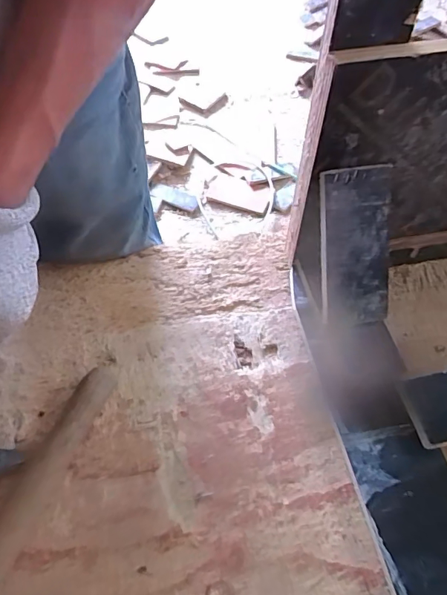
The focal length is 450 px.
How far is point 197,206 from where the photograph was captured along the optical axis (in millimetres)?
1551

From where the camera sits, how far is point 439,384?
41.8 centimetres

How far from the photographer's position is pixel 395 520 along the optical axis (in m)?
0.356

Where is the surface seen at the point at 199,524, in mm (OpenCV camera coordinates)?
(-20, 185, 369)

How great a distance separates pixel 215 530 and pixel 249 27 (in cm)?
249.5

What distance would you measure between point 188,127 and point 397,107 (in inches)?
62.12

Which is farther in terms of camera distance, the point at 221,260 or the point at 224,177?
the point at 224,177

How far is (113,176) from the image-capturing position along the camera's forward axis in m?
0.438

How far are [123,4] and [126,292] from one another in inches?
12.06

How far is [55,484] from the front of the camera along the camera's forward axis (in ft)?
1.248

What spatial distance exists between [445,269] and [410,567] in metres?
0.327

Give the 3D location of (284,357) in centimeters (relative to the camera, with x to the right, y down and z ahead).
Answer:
(6.2, 6.1, 46.0)

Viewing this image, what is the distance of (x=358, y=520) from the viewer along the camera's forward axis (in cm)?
37.1

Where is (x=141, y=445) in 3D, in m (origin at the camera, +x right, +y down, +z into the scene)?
(-0.074, 0.134, 0.408)

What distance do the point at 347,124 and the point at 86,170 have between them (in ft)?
0.745

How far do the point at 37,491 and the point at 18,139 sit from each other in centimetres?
27.3

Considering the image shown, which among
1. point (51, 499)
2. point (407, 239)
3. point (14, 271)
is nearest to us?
point (14, 271)

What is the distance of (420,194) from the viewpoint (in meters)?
0.459

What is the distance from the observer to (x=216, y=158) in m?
1.696

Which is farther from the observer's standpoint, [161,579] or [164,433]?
[164,433]

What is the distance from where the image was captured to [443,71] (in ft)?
1.122

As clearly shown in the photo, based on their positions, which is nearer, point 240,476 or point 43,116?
point 43,116

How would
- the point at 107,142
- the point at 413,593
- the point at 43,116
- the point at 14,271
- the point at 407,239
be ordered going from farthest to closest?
1. the point at 407,239
2. the point at 107,142
3. the point at 413,593
4. the point at 14,271
5. the point at 43,116
